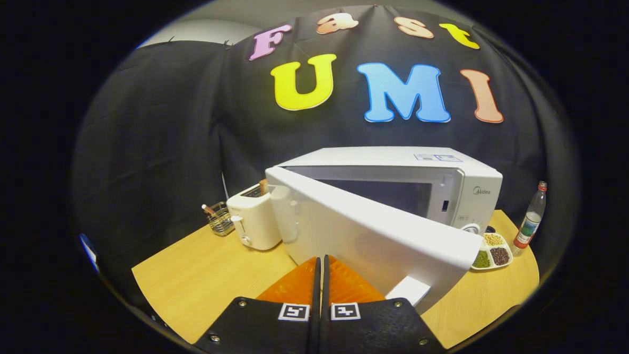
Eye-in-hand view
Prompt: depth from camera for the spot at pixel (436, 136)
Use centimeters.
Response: 49.3cm

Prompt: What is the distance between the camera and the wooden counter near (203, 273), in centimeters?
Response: 28.5cm

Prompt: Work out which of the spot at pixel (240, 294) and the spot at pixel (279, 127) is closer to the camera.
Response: the spot at pixel (240, 294)

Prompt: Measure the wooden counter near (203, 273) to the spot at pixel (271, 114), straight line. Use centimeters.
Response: 76.8cm

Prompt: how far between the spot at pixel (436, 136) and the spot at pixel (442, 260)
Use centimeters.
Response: 60.8cm

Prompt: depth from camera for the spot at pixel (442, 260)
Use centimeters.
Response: 6.1cm

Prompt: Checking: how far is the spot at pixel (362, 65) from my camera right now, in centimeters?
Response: 54.1cm

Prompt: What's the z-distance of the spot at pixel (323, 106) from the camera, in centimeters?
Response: 66.3cm

